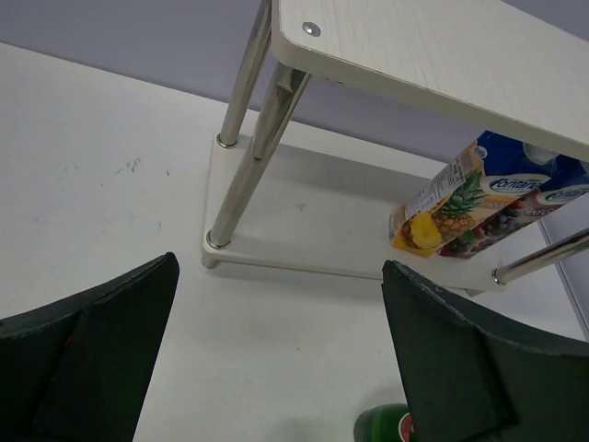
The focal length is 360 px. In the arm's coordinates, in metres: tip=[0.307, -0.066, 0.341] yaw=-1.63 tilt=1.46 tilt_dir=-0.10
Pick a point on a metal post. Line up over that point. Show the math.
Metal post: at (259, 43)
Where the gripper would land: (181, 384)
Offset right in the image ≈ -0.003 m
Offset up in the image ≈ 0.297 m
Image right, in the arm's axes = (cos(yaw), sin(yaw)) = (cos(-1.63), sin(-1.63)) = (-0.059, -0.998)
Image up, in the arm's axes = (-sin(yaw), cos(yaw)) = (0.998, -0.059)
Move = offset right * image right + offset up * image up = -0.003 * (-0.059, -0.998) + 0.297 * (0.998, -0.059) = (0.297, -0.015) m
Target = tip + move = (0.307, -0.066) + (0.297, -0.015) = (0.604, -0.081) m
Length of the move = sqrt(0.297^2 + (-0.015)^2) = 0.297 m
Already lined up (within 0.02 m)? 0.297 >= 0.02, so no
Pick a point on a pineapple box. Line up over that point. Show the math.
Pineapple box: at (500, 168)
Where the gripper would land: (181, 384)
Offset right in the image ≈ 0.264 m
Offset up in the image ≈ 0.193 m
Image right, in the arm's axes = (cos(yaw), sin(yaw)) = (cos(-1.63), sin(-1.63)) = (-0.059, -0.998)
Image up, in the arm's axes = (-sin(yaw), cos(yaw)) = (0.998, -0.059)
Move = offset right * image right + offset up * image up = 0.264 * (-0.059, -0.998) + 0.193 * (0.998, -0.059) = (0.177, -0.275) m
Target = tip + move = (0.307, -0.066) + (0.177, -0.275) = (0.484, -0.341) m
Length of the move = sqrt(0.177^2 + (-0.275)^2) = 0.327 m
Already lined up (within 0.02 m)? 0.327 >= 0.02, so no
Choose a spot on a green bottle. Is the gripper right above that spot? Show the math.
Green bottle: at (385, 423)
Where the gripper would land: (181, 384)
Offset right in the image ≈ 0.221 m
Offset up in the image ≈ -0.035 m
Image right, in the arm's axes = (cos(yaw), sin(yaw)) = (cos(-1.63), sin(-1.63)) = (-0.059, -0.998)
Image up, in the arm's axes = (-sin(yaw), cos(yaw)) = (0.998, -0.059)
Move = offset right * image right + offset up * image up = 0.221 * (-0.059, -0.998) + (-0.035) * (0.998, -0.059) = (-0.048, -0.218) m
Target = tip + move = (0.307, -0.066) + (-0.048, -0.218) = (0.259, -0.284) m
Length of the move = sqrt((-0.048)^2 + (-0.218)^2) = 0.223 m
Lined up (within 0.02 m)? 0.223 >= 0.02, so no
